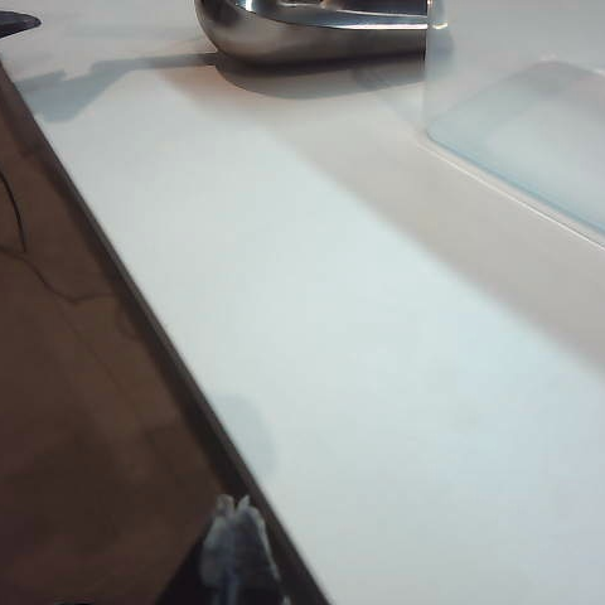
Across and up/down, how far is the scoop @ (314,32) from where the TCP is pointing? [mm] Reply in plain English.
21 mm right and 39 mm up in the gripper's frame.

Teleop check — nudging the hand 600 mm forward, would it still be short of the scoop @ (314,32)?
No

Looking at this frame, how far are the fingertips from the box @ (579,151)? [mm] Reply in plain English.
271 mm, roughly.

